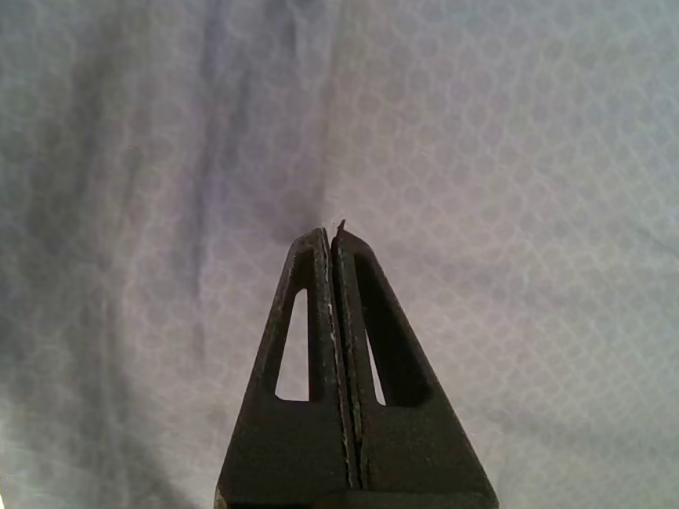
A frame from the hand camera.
Can you tell how far pixel x=397, y=261 is from the camera?
Answer: approximately 16.6 centimetres
Which is farther away in this picture, pixel x=623, y=247 or pixel x=349, y=72?
Answer: pixel x=623, y=247
depth from camera for pixel x=272, y=260
Answer: approximately 14.3 centimetres
Pixel x=235, y=350 from pixel x=193, y=334, distance?
Answer: approximately 1.4 centimetres
Say the depth of pixel x=209, y=98.
Answer: approximately 12.9 centimetres
I want to know how far pixel x=193, y=334 is from the camera.
Answer: approximately 14.3 centimetres
